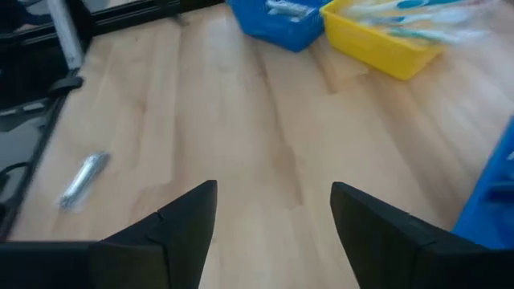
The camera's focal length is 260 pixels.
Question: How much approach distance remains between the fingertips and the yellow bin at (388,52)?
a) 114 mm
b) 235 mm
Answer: b

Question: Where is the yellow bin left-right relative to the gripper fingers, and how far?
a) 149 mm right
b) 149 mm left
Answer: a

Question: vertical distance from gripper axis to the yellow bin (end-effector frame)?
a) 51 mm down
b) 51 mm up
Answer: b

